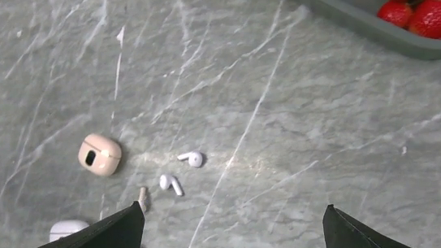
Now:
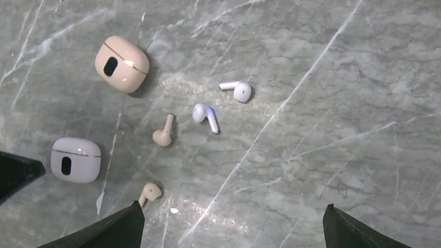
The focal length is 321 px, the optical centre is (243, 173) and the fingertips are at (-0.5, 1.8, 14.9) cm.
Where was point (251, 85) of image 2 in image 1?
[202, 153]
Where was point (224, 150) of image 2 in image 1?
[189, 208]
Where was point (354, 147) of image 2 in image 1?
[290, 186]
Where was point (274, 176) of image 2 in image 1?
[232, 221]
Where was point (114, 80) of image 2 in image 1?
[94, 168]
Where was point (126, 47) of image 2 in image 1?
[101, 141]
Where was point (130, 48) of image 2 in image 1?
[104, 141]
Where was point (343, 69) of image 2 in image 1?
[269, 127]
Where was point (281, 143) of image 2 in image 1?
[233, 194]
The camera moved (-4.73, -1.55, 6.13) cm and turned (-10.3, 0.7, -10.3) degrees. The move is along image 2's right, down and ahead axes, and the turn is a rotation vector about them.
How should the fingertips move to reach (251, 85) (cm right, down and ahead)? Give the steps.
In image 1: (202, 153)
Lens distortion: small
Corrected for the turn = (202, 153) rotated by (10.3, -0.7, 10.3) degrees = (206, 86)
Shift in x = 206 - 251 = -45 px
Pixels from centre = 206 - 243 = -37 px
Depth = (focal length · move right - pixels from centre · move ahead) / shift = (321 · (-4.73) - (-37) · 6.13) / (-45) = (-1518.33 - (-226.81)) / (-45) = -1291.52 / (-45) = 28.7 cm
Right of the camera = (x - centre x) · depth / focal length = (251 - 243) · 28.7 / 321 = 0.7 cm
Down from the camera = (y - centre y) · depth / focal length = (85 - 173) · 28.7 / 321 = -7.9 cm
From the fingertips = (right, down, depth) - fingertips = (0.7, -7.9, 28.7) - (-0.5, 1.8, 14.9) = (1.2, -9.7, 13.8) cm
If I closed now, would that point be between the fingertips? no
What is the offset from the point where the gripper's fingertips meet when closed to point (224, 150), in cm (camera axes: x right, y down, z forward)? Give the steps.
In image 1: (189, 208)
Lens distortion: small
Corrected for the turn = (189, 208) rotated by (10.3, -0.7, 10.3) degrees = (185, 140)
Shift in x = 185 - 224 = -39 px
Pixels from centre = 185 - 243 = -58 px
Depth = (focal length · move right - pixels from centre · move ahead) / shift = (321 · (-4.73) - (-58) · 6.13) / (-39) = (-1518.33 - (-355.54)) / (-39) = -1162.79 / (-39) = 29.8 cm
Right of the camera = (x - centre x) · depth / focal length = (224 - 243) · 29.8 / 321 = -1.8 cm
Down from the camera = (y - centre y) · depth / focal length = (150 - 173) · 29.8 / 321 = -2.1 cm
From the fingertips = (right, down, depth) - fingertips = (-1.8, -2.1, 29.8) - (-0.5, 1.8, 14.9) = (-1.3, -3.9, 14.9) cm
If I closed now, would that point be between the fingertips? no
